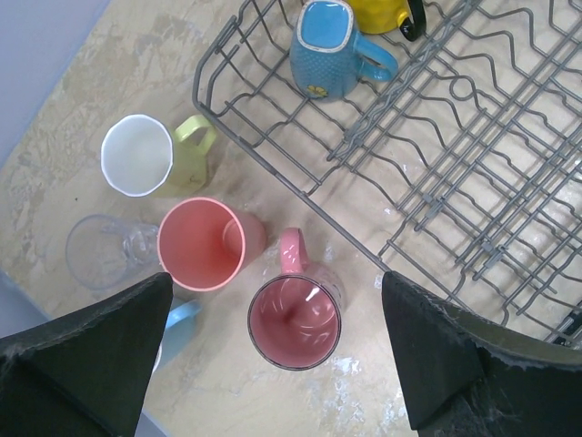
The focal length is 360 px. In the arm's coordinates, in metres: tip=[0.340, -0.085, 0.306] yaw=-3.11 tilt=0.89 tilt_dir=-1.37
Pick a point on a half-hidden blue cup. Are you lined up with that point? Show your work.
Half-hidden blue cup: pixel (179, 320)
Spot straight below the gripper: (336, 252)
Offset right in the picture: about -0.153 m
Offset up in the picture: about -0.068 m
Picture right, in the arm's axes = (cos(yaw), sin(yaw)) = (cos(-3.11), sin(-3.11)) = (-1.000, -0.032)
Picture up, in the arm's axes = (-sin(yaw), cos(yaw)) = (0.032, -1.000)
Move = offset right * picture right + offset up * picture up = -0.153 * (-1.000, -0.032) + (-0.068) * (0.032, -1.000) = (0.151, 0.073) m
Goal = tip + move = (0.340, -0.085) + (0.151, 0.073) = (0.491, -0.012) m
Length of the move = sqrt(0.151^2 + 0.073^2) = 0.168 m
Lined up (within 0.02 m)? 0.168 >= 0.02, so no
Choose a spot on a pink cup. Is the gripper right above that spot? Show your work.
Pink cup: pixel (202, 244)
Spot straight below the gripper: (336, 252)
Offset right in the picture: about -0.146 m
Offset up in the picture: about 0.011 m
Picture right, in the arm's axes = (cos(yaw), sin(yaw)) = (cos(-3.11), sin(-3.11)) = (-1.000, -0.032)
Picture up, in the arm's axes = (-sin(yaw), cos(yaw)) = (0.032, -1.000)
Move = offset right * picture right + offset up * picture up = -0.146 * (-1.000, -0.032) + 0.011 * (0.032, -1.000) = (0.146, -0.006) m
Goal = tip + move = (0.340, -0.085) + (0.146, -0.006) = (0.486, -0.091) m
Length of the move = sqrt(0.146^2 + (-0.006)^2) = 0.146 m
Lined up (within 0.02 m)? 0.146 >= 0.02, so no
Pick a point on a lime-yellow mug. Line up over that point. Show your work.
Lime-yellow mug: pixel (137, 155)
Spot straight below the gripper: (336, 252)
Offset right in the picture: about -0.215 m
Offset up in the picture: about 0.111 m
Picture right, in the arm's axes = (cos(yaw), sin(yaw)) = (cos(-3.11), sin(-3.11)) = (-1.000, -0.032)
Picture up, in the arm's axes = (-sin(yaw), cos(yaw)) = (0.032, -1.000)
Move = offset right * picture right + offset up * picture up = -0.215 * (-1.000, -0.032) + 0.111 * (0.032, -1.000) = (0.219, -0.104) m
Goal = tip + move = (0.340, -0.085) + (0.219, -0.104) = (0.559, -0.189) m
Length of the move = sqrt(0.219^2 + (-0.104)^2) = 0.242 m
Lined up before the move (within 0.02 m)? 0.242 >= 0.02, so no
